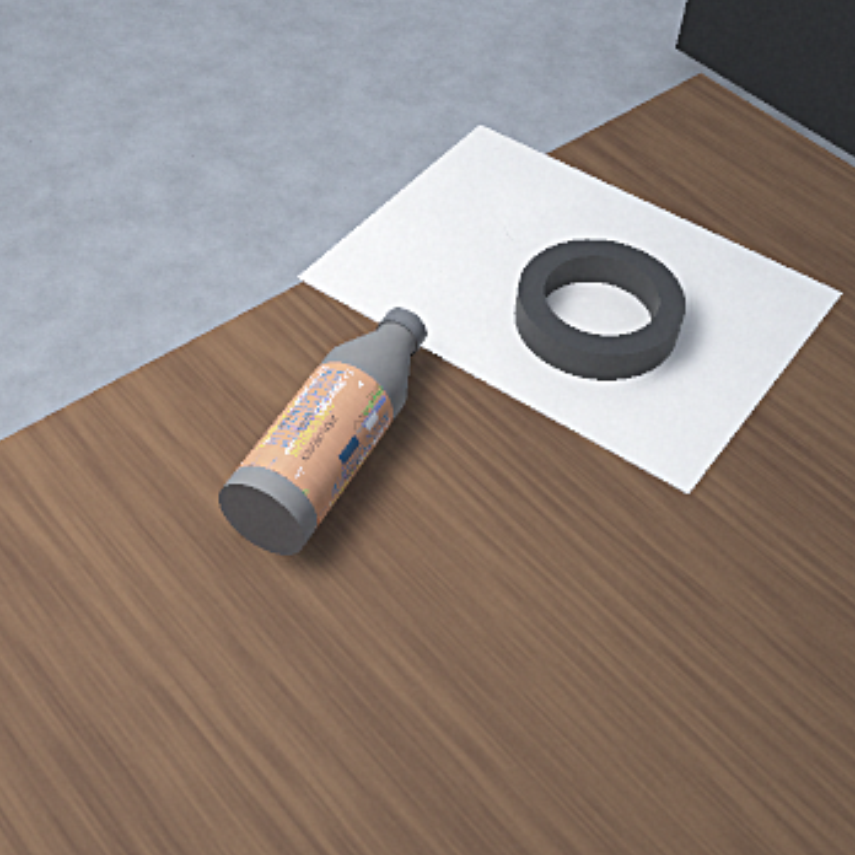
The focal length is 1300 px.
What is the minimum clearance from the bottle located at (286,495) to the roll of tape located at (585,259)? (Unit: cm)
6.9
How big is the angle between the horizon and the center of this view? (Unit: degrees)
49
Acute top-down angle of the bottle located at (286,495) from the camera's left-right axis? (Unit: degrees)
63
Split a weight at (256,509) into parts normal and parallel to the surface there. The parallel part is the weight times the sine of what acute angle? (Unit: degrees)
90
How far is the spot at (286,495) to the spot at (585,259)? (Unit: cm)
30.2
